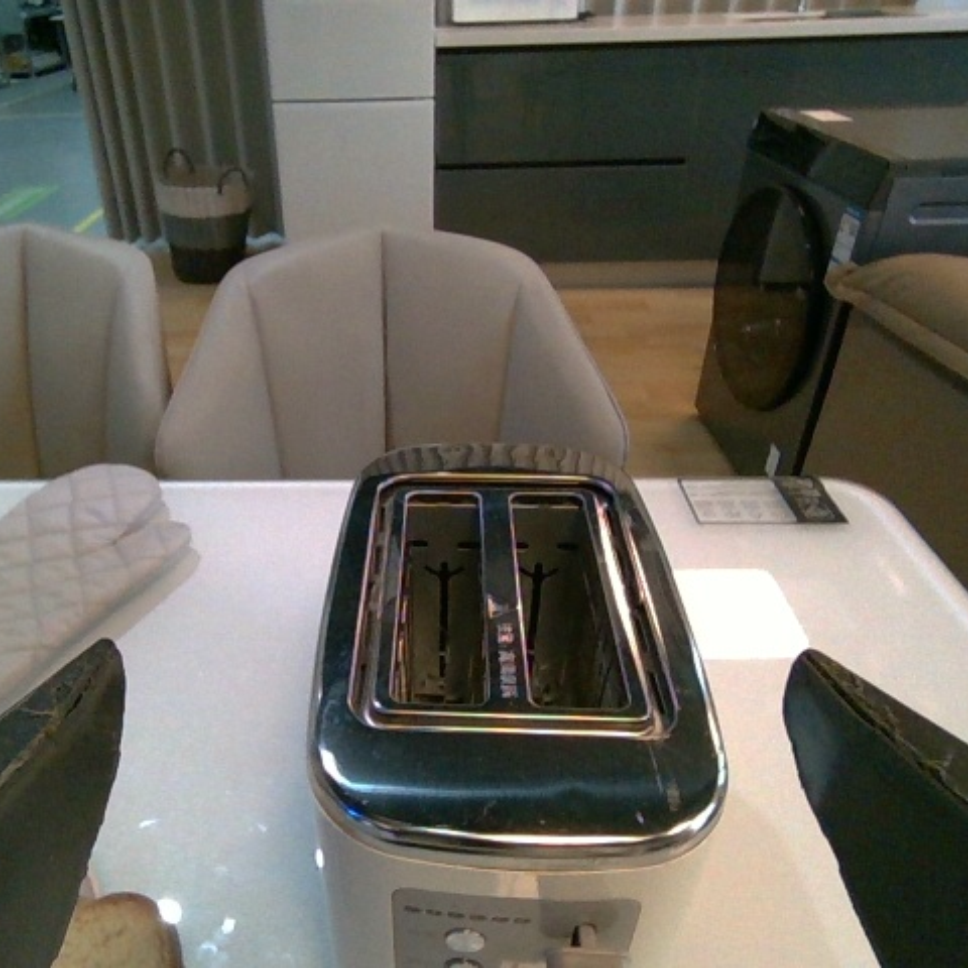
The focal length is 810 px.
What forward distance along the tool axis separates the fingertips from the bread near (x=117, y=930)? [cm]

13.9 centimetres

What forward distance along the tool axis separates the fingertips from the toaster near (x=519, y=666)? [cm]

16.5 centimetres

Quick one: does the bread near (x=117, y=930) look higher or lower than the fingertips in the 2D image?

Lower

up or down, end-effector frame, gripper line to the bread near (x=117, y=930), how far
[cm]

28.7 centimetres down

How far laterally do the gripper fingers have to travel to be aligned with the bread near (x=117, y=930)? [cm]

13.2 centimetres to the left

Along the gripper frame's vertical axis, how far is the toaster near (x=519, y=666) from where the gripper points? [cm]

14.8 centimetres down

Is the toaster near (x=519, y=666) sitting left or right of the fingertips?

Right

